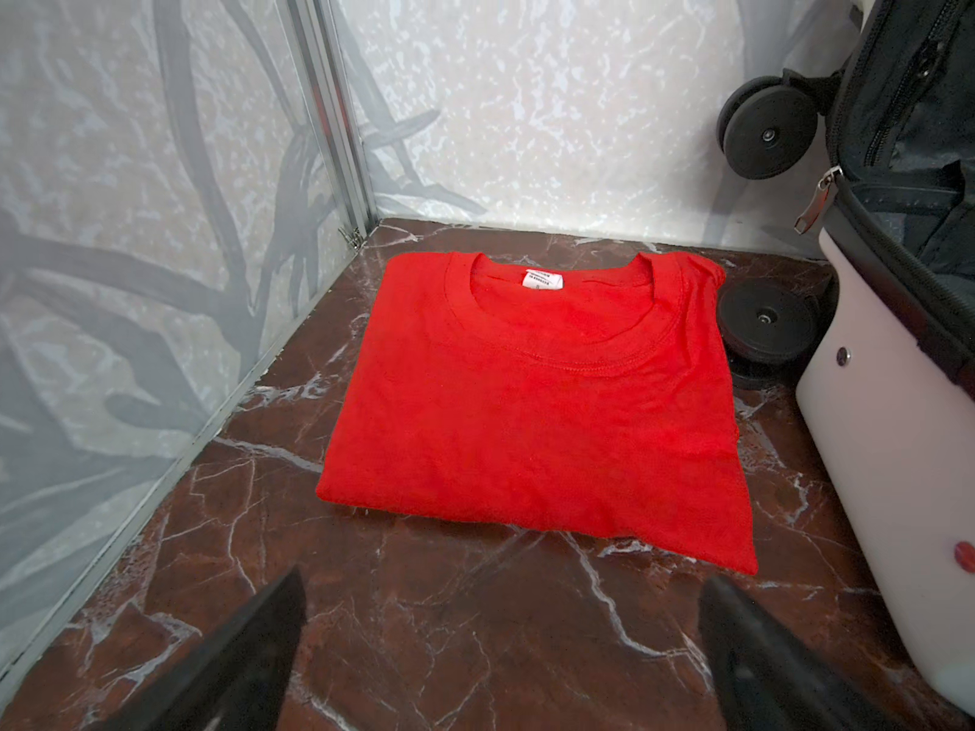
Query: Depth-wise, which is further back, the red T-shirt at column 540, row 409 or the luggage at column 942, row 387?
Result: the red T-shirt
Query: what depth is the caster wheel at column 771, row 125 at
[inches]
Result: about 11.5 in
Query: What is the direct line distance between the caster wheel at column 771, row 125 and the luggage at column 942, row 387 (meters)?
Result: about 0.218 m
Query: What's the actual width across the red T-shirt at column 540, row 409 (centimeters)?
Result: about 24.1 cm
